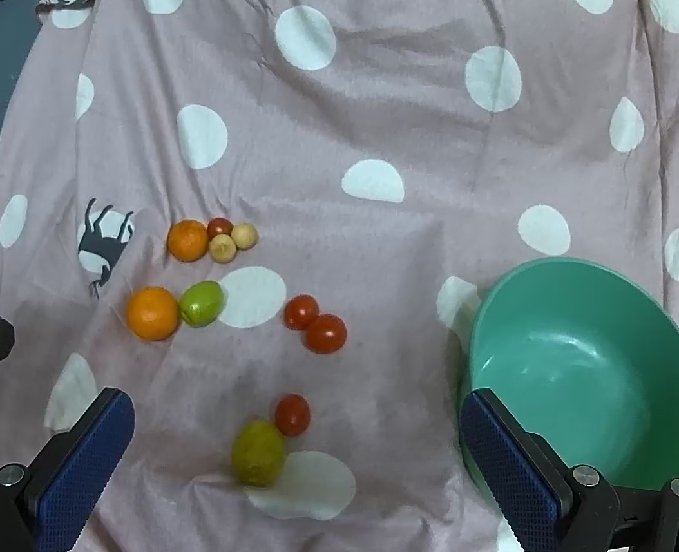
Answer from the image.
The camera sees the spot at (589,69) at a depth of 13.3in.
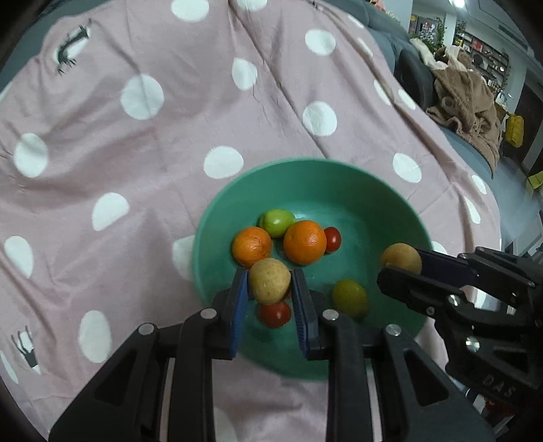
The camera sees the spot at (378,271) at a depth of 8.3in.
